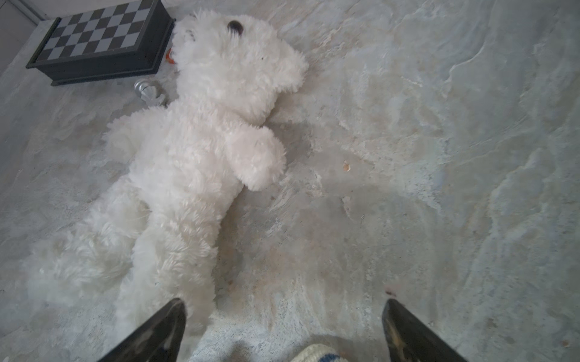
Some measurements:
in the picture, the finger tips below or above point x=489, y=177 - Below.
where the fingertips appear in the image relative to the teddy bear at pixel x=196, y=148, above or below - Below.
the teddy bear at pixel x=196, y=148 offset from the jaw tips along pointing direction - 11.3 cm.
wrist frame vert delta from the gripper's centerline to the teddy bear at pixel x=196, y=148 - Up 4.2 cm.
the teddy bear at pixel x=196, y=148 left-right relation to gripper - Left.
